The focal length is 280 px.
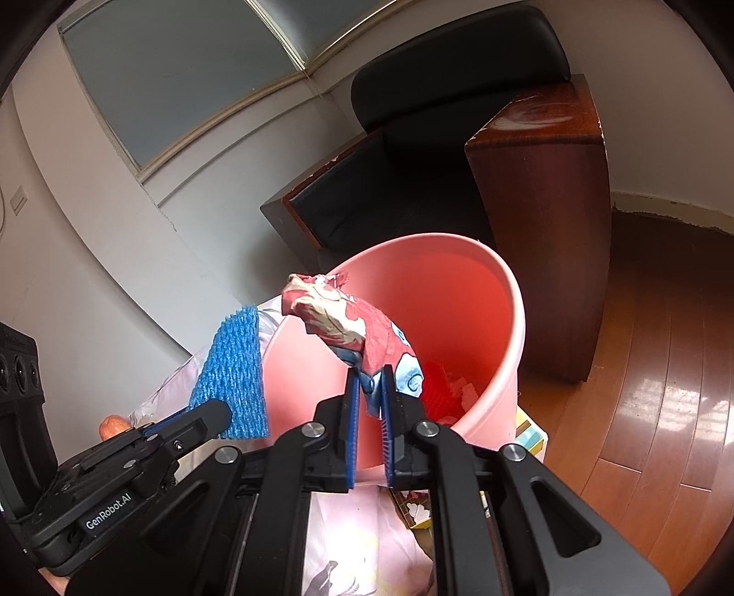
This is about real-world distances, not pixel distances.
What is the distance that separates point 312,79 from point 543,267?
4.640 ft

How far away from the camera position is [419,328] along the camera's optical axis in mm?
328

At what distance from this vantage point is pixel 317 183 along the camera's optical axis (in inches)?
29.82

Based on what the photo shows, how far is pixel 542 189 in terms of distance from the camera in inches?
10.54

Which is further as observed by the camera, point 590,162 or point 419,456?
point 590,162

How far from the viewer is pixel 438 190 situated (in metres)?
0.688

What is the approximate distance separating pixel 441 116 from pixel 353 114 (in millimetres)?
758

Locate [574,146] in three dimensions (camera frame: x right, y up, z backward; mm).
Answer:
(213, 161, -200)

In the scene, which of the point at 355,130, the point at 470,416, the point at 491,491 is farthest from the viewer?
the point at 355,130

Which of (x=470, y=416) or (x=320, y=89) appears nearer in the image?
(x=470, y=416)

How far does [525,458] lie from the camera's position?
0.200 feet

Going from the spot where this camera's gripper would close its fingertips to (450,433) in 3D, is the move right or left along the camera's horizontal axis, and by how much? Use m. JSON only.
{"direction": "right", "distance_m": 0.024}

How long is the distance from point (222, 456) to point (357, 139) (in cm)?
104.7

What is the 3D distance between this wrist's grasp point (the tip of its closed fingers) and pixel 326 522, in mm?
159

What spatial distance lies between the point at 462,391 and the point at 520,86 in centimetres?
75.9

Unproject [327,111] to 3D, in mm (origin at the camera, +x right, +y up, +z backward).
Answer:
(-213, 997, -1224)

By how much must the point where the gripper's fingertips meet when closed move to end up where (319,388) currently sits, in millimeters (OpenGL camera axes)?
(-52, -52, -152)

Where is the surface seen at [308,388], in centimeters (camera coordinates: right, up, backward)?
(-5.9, -8.5, -26.8)

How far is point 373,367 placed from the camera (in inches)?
4.37

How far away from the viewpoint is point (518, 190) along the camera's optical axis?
29.2 cm

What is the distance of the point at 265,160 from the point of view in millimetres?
1110

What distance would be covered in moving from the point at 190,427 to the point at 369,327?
0.339 ft

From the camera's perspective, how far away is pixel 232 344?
162mm

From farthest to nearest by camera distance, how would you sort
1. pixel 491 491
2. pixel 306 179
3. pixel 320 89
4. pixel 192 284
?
pixel 320 89
pixel 192 284
pixel 306 179
pixel 491 491

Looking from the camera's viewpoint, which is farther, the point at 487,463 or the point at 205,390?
the point at 205,390

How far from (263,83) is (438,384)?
1.434m

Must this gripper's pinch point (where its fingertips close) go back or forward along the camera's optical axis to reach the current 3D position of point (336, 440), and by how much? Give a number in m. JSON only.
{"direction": "back", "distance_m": 0.052}
